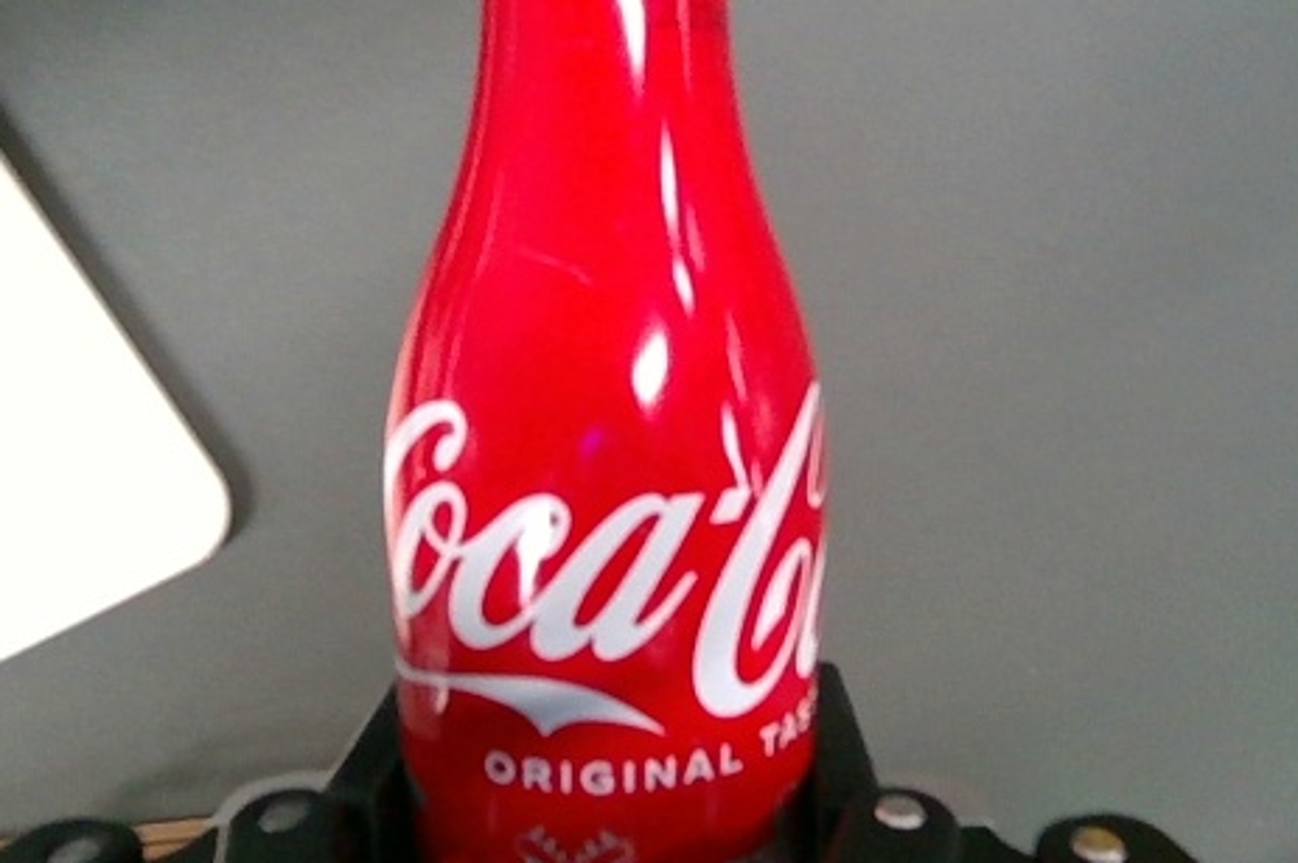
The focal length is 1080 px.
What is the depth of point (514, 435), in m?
0.10
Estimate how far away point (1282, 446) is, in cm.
54.2
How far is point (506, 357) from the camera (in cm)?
10.4
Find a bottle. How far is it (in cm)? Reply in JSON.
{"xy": [601, 469], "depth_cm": 10.1}
